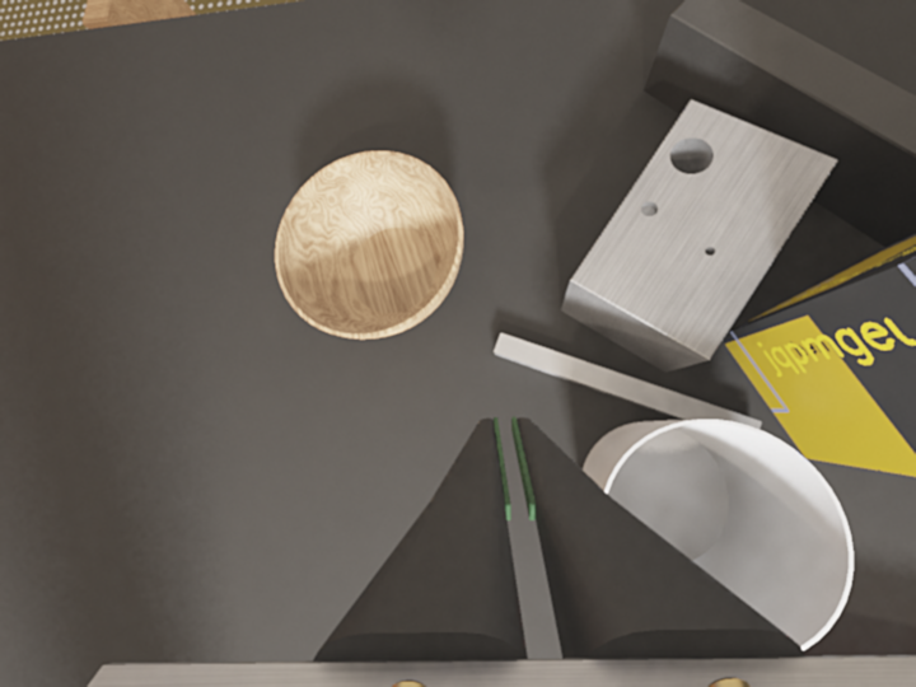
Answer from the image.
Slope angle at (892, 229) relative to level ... 90°
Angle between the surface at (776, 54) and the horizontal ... 0°
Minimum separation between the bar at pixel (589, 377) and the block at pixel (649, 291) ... 1.2cm
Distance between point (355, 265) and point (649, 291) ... 19.1cm
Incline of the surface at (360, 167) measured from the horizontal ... 79°
